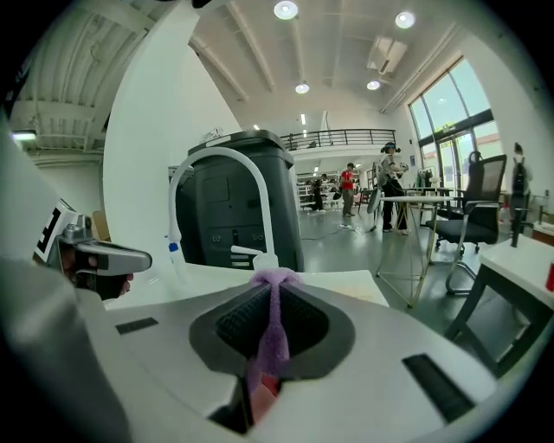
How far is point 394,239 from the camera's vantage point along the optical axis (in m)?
1.54

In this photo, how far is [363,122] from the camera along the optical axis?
13.437 feet

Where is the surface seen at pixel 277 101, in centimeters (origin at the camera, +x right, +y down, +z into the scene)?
(-3.2, -488.2, 435.6)

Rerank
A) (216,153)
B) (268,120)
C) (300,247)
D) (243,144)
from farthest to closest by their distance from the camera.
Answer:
(268,120), (300,247), (243,144), (216,153)

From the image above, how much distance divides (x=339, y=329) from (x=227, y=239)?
654 millimetres

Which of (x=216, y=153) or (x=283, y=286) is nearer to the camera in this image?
(x=283, y=286)

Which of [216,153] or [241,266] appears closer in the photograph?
[216,153]

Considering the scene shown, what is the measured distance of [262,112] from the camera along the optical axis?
15.611ft

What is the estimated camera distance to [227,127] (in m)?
2.32

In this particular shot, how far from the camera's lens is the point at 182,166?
20.8 cm

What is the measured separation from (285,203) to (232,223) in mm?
270

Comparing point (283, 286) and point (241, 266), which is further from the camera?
point (241, 266)

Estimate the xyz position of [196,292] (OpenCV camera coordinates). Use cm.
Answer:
(-24.5, 22.2, 32.1)

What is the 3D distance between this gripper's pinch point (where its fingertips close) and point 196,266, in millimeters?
461

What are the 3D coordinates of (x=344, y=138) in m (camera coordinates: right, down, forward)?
(2.721, -3.342, 4.557)

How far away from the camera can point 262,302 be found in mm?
88

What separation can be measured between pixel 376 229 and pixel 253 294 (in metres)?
2.66

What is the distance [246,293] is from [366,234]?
2.40 metres

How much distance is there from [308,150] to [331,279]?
5713 mm

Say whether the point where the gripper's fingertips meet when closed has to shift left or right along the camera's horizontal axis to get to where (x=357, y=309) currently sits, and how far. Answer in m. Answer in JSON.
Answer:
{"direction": "right", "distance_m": 0.046}

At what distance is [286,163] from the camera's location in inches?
25.13

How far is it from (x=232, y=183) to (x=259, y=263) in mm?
436

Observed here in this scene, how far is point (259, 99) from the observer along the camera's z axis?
4.36 metres

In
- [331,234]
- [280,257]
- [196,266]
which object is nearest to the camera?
[196,266]

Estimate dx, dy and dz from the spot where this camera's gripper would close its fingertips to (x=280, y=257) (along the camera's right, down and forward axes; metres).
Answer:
(0.016, 0.136, 0.514)

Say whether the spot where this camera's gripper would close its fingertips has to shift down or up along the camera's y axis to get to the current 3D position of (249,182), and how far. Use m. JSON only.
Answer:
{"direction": "up", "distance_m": 0.214}

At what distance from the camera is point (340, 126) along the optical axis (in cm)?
453.4
